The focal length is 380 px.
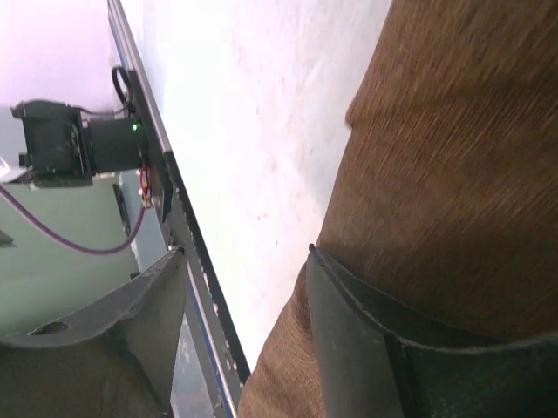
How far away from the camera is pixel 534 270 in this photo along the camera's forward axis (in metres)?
0.08

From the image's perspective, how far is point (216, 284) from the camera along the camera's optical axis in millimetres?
311

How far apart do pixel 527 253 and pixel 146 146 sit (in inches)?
15.80

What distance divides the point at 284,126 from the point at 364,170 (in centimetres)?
6.2

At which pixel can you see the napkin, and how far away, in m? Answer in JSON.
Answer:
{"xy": [488, 157], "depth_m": 0.080}

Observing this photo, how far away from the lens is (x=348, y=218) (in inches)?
4.87

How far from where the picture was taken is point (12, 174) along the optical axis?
0.34 metres

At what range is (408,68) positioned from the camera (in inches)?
3.53

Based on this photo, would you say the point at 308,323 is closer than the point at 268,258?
Yes

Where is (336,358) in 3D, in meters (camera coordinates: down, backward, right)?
(0.040, -0.101, 0.015)

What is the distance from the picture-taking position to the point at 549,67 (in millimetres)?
68

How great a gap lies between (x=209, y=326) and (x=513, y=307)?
0.977 ft

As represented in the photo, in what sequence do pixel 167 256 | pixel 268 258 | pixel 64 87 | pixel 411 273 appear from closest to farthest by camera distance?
pixel 411 273, pixel 167 256, pixel 268 258, pixel 64 87

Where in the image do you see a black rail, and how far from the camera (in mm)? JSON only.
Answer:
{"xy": [174, 217], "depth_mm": 393}

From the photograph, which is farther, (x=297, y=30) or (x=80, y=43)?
(x=80, y=43)

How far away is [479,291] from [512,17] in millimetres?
55

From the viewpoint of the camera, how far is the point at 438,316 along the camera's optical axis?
9.7 cm

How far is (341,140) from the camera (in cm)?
13.2

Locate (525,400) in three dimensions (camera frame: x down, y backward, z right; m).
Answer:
(0.019, -0.040, 0.025)
